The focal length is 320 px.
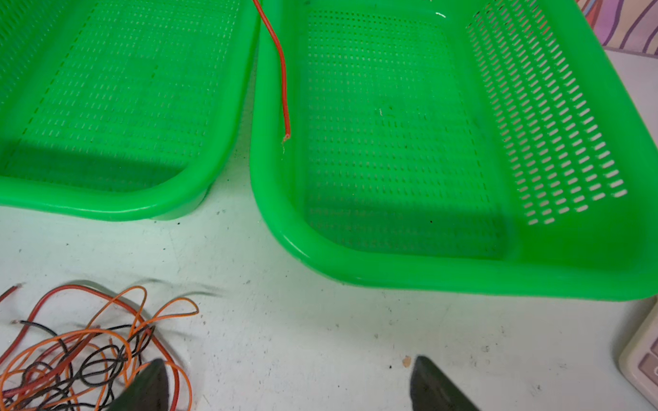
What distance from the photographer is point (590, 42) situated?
0.926ft

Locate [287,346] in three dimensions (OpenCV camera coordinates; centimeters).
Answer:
(-3.3, 9.8, 24.2)

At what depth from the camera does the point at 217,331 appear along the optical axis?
0.236 m

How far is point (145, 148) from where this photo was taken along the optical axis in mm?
276

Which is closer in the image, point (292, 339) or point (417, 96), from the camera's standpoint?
point (292, 339)

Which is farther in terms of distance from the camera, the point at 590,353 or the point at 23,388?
the point at 590,353

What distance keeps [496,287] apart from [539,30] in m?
0.252

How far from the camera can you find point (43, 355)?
20.5 cm

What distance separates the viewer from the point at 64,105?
0.912ft

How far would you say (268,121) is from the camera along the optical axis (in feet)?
0.618

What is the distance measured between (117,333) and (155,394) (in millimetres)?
185

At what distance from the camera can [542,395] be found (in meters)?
0.264

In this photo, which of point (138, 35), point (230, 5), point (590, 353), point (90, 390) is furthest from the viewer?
point (230, 5)

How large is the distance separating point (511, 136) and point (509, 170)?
0.031 metres

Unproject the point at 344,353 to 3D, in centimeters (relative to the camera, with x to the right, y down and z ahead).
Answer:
(0.9, 10.3, 24.8)

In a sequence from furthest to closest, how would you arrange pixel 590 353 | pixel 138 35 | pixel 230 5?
pixel 230 5, pixel 138 35, pixel 590 353

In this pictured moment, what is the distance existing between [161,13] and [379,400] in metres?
0.424

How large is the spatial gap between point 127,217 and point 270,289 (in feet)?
0.406

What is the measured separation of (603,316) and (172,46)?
18.31 inches

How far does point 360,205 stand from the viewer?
29.0 cm

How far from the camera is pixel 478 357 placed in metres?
0.266

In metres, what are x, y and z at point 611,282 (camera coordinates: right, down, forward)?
(0.150, 0.038, 0.198)
